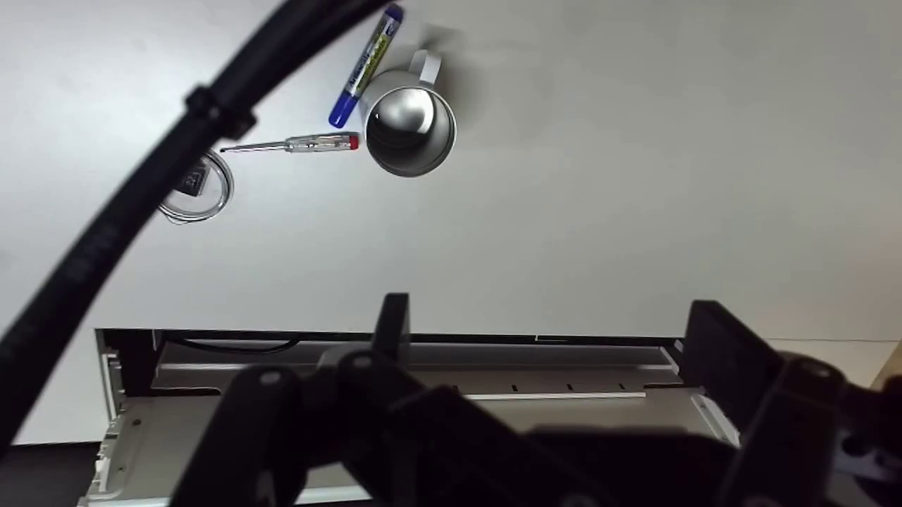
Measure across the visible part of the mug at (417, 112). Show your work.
Real size ~ 9.0 cm
Opposite edges: (363, 126), (448, 105)
Size in pixels = sqrt((448 - 363)**2 + (126 - 105)**2) = 88 px
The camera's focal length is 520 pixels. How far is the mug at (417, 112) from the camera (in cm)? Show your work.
Depth = focal length * real size / size in pixels = 520 * 9.0 / 88 = 53.2 cm
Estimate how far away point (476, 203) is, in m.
0.625
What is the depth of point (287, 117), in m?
0.533
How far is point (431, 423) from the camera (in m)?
0.089
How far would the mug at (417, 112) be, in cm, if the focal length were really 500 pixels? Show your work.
Depth = focal length * real size / size in pixels = 500 * 9.0 / 88 = 51.1 cm
